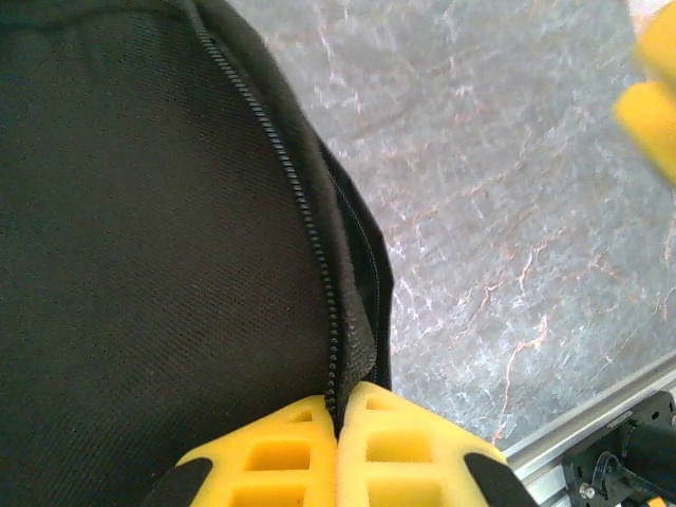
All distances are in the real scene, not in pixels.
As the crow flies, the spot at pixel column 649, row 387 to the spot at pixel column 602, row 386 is 8.8 centimetres.
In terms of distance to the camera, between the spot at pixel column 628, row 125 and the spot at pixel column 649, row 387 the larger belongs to the spot at pixel column 649, row 387.
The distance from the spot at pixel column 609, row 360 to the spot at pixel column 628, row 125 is 35.6 centimetres.
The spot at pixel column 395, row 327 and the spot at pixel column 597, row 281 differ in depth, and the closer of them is the spot at pixel column 395, row 327.
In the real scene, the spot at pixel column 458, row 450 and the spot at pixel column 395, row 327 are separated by 26.9 centimetres, point to point.
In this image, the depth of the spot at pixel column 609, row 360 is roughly 45.4 centimetres.
